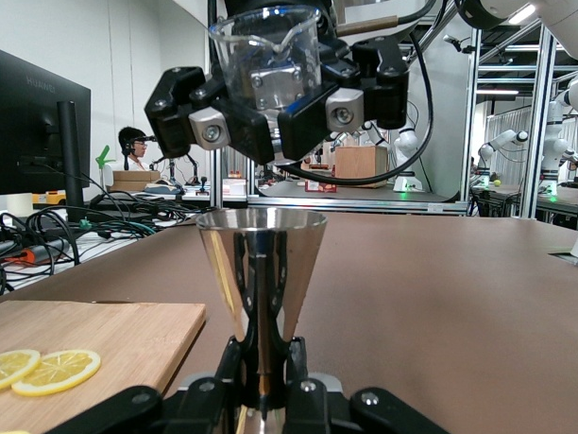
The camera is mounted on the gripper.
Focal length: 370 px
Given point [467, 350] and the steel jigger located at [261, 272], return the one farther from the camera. point [467, 350]
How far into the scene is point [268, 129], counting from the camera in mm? about 199 mm
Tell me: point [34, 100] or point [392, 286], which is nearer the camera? point [392, 286]
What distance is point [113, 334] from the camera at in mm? about 345 mm
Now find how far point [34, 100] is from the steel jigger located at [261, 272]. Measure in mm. about 1053 mm
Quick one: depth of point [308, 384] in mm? about 117 mm
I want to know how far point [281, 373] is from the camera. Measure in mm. about 128 mm
